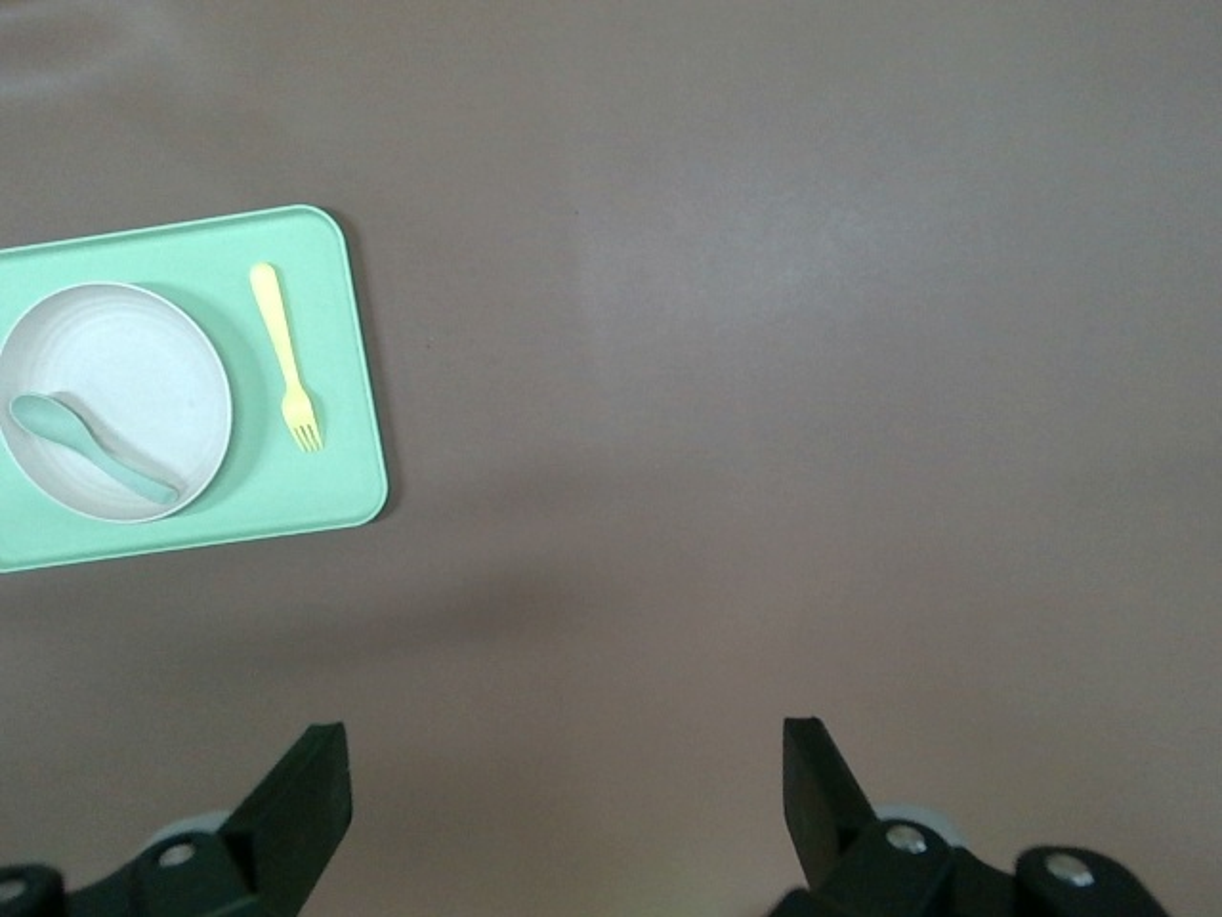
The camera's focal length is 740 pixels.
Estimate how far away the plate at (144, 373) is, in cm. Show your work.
Physical span ≈ 19.9 cm
Opposite edges: (116, 285), (116, 522)
Span in pixels = 522 − 285 = 237 px
Distance from the camera = focal length × physical span ÷ span in pixels = 740 × 19.9 ÷ 237 = 62.1 cm
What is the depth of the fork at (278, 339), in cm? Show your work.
Physical span ≈ 15.9 cm
Opposite edges: (258, 263), (309, 451)
Span in pixels = √((309 − 258)² + (451 − 263)²) = 195 px
Distance from the camera = focal length × physical span ÷ span in pixels = 740 × 15.9 ÷ 195 = 60.3 cm
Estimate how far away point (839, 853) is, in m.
0.112
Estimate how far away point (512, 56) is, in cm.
57.8
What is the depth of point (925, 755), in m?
0.651
